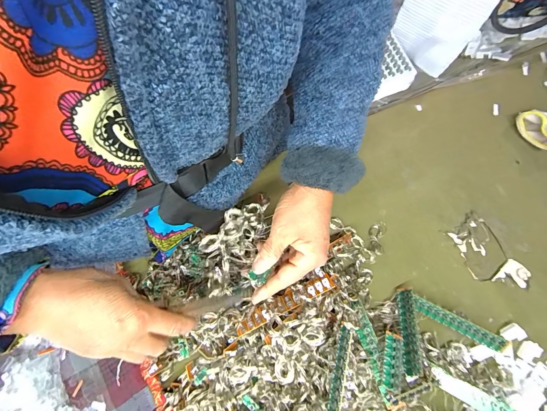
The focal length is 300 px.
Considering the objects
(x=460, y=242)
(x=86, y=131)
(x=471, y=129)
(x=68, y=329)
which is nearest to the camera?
(x=86, y=131)

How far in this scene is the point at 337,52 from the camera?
272 mm

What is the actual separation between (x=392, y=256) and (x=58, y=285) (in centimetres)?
41.3

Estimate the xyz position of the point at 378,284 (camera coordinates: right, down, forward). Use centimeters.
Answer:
(16.0, 12.0, 45.0)

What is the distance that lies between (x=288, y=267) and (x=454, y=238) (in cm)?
30.2

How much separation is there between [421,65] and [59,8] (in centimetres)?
60.2

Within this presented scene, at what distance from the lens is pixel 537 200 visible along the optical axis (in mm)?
469

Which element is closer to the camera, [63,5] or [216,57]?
[63,5]

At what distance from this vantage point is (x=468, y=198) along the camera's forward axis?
46.6 centimetres

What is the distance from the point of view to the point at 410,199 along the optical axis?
1.545ft

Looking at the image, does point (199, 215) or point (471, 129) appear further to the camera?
point (471, 129)

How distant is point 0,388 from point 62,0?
48.5cm

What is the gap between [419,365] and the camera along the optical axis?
346 millimetres

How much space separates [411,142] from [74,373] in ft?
1.971

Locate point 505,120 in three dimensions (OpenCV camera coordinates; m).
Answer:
(0.392, -0.145, 0.502)

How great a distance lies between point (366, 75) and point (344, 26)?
47 mm

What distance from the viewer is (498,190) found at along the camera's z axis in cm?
46.9

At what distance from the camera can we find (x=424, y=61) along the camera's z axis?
1.823 feet

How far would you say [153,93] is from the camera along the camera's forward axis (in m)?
0.162

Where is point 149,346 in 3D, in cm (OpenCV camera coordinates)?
(-12.1, 13.8, 29.0)

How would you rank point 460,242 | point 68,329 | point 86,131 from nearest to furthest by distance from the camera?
point 86,131 < point 68,329 < point 460,242

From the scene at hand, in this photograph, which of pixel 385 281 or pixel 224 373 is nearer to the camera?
pixel 224 373

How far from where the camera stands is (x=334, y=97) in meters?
0.278
